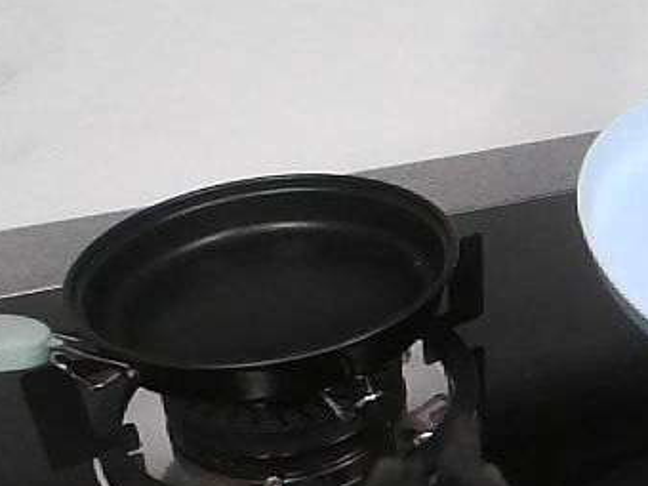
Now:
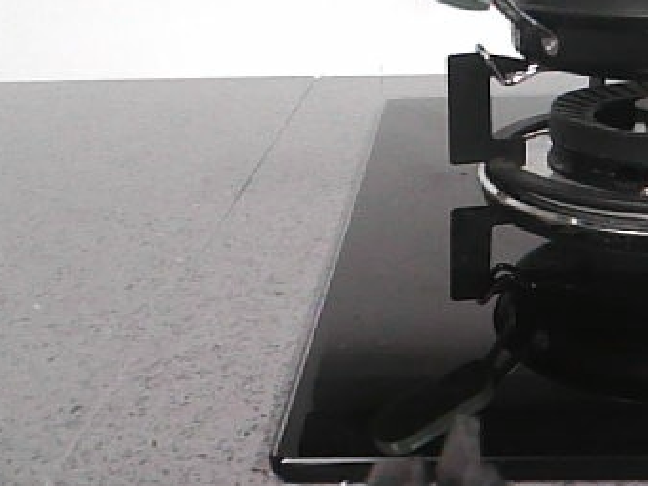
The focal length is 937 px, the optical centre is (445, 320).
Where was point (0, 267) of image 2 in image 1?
out of view
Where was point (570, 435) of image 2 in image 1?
out of view
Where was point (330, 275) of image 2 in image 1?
out of view
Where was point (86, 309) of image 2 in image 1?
out of view
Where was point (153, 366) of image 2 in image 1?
out of view
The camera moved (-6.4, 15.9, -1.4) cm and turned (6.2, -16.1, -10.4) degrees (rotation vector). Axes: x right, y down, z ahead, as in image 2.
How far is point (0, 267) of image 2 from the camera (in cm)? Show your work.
In image 1: out of view, so can't triangulate
Depth by eye ~ 39.0 cm
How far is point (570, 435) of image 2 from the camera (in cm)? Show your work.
In image 1: out of view, so can't triangulate
Depth by eye ~ 26.1 cm
